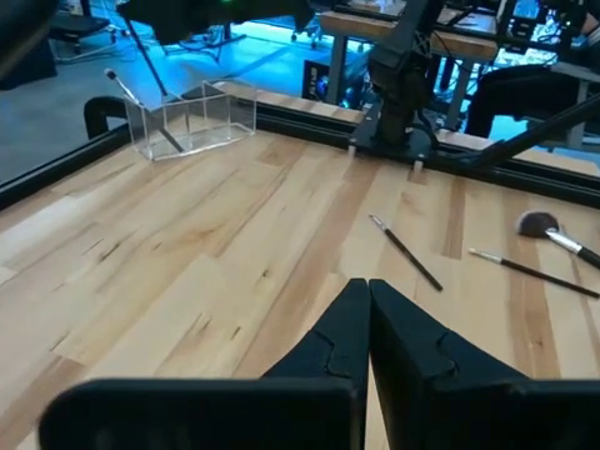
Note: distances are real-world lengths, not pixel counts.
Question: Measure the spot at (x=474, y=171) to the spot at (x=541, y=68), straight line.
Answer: roughly 158.9 cm

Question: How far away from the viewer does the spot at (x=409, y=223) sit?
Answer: The depth is 49.5 cm.

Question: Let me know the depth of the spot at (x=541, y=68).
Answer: I'd say 177.7 cm.

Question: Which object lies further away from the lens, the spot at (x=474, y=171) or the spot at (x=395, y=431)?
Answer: The farther one is the spot at (x=474, y=171).

